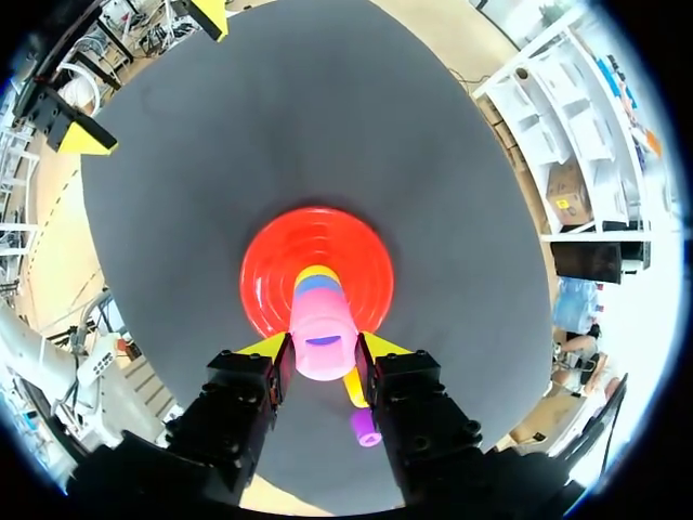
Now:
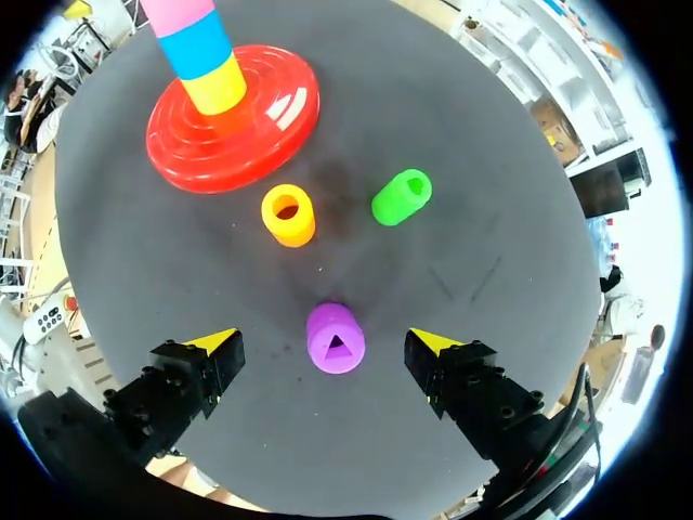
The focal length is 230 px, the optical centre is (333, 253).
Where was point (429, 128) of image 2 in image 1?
[456, 312]
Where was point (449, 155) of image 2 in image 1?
[461, 331]
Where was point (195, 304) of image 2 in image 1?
[290, 407]
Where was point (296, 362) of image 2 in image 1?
[344, 430]
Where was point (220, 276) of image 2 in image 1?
[310, 397]
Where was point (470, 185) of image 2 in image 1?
[465, 348]
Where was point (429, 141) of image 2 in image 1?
[452, 323]
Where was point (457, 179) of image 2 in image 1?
[458, 346]
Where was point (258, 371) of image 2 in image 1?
[322, 433]
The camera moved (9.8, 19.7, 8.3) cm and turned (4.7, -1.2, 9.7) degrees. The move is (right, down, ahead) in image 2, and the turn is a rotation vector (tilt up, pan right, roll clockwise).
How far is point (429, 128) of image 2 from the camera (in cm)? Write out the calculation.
Match in image 1: (456, 312)
Lens distortion: too large to triangulate
Depth ≈ 18.6 cm
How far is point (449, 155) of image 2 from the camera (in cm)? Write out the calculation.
Match in image 1: (461, 331)
Lens distortion: too large to triangulate
Depth ≈ 18.6 cm
